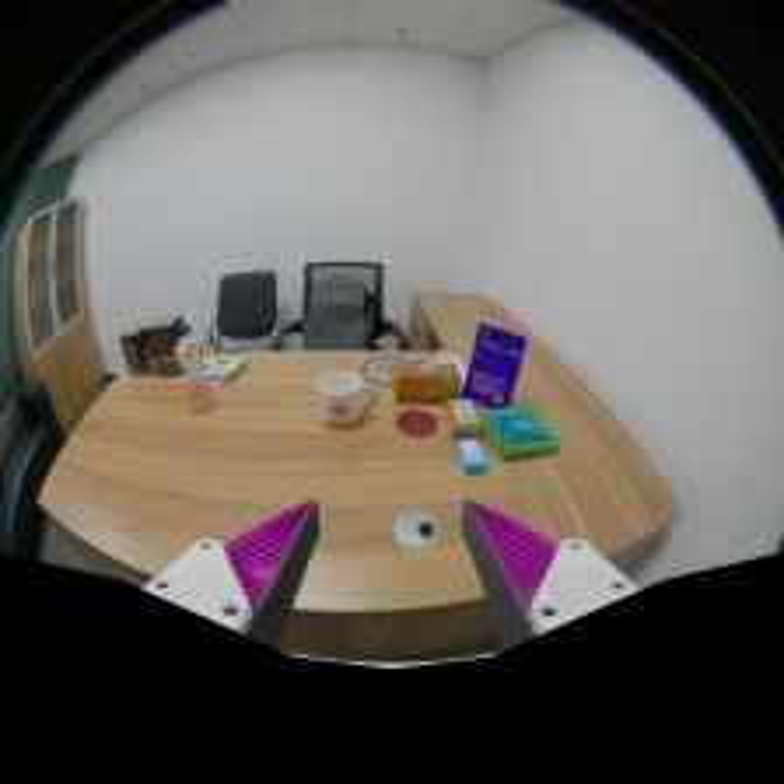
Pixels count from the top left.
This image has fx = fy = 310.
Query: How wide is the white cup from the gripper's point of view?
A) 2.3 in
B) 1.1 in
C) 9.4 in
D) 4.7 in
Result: D)
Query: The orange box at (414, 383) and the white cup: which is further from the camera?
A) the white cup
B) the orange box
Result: B)
